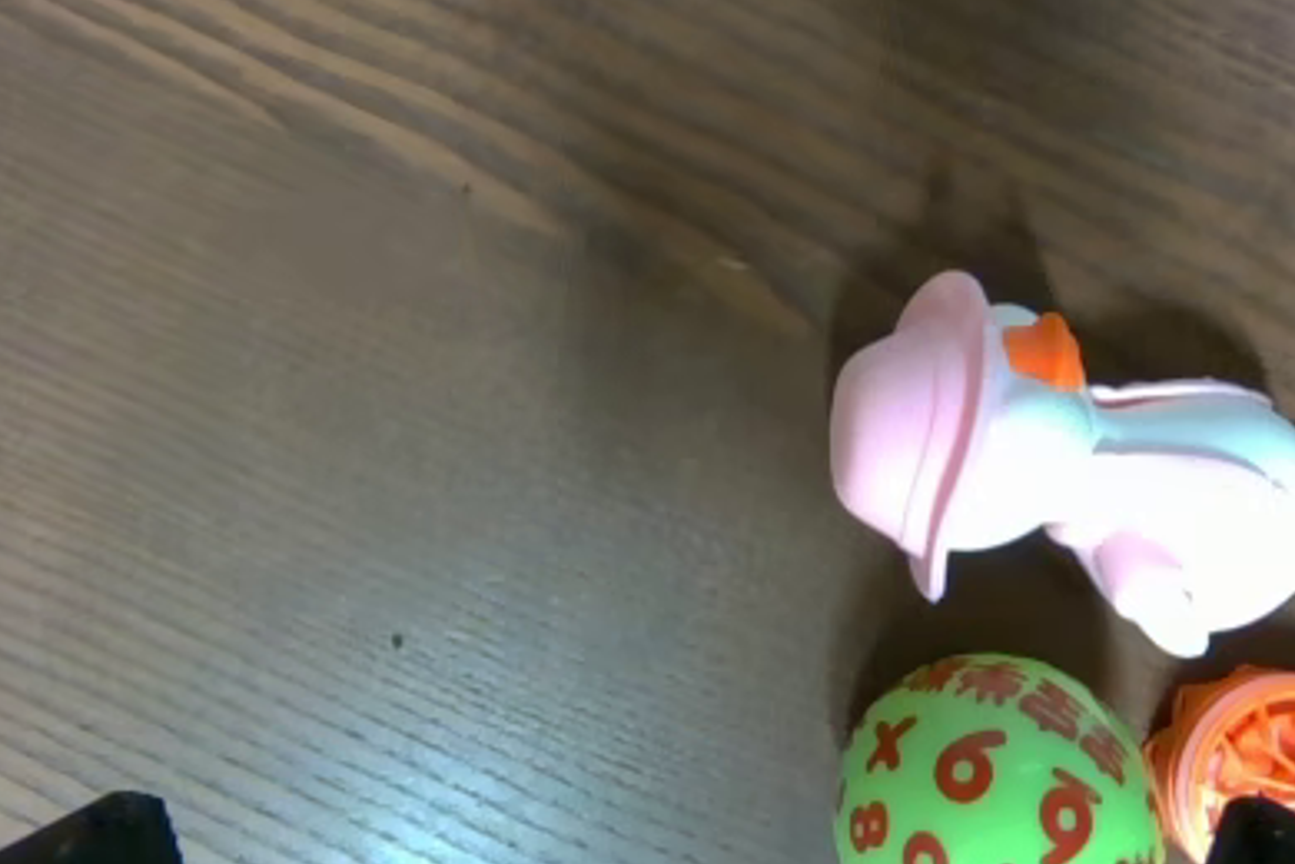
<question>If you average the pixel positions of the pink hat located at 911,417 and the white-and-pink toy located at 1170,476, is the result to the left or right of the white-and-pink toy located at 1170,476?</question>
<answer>left</answer>
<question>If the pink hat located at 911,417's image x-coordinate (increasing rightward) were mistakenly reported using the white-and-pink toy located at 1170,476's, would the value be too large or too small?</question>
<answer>too large</answer>
